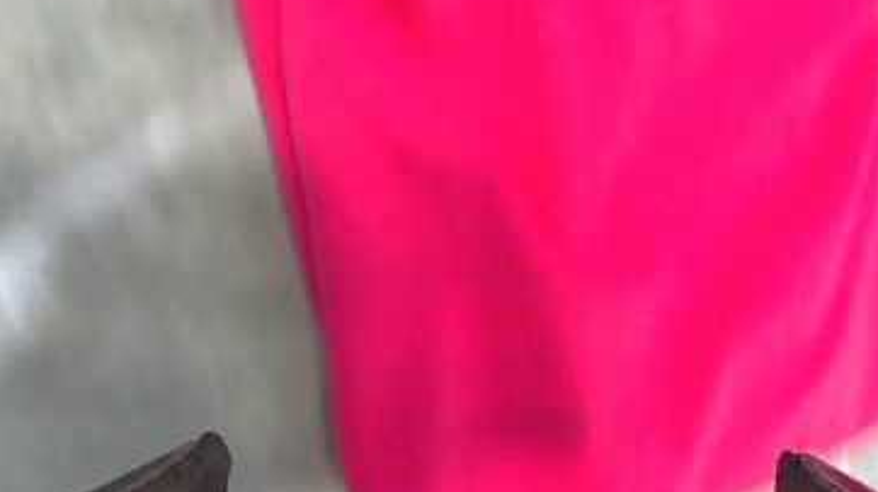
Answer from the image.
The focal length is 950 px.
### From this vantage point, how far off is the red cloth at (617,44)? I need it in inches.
8.2 inches

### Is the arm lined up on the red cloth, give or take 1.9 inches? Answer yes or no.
yes

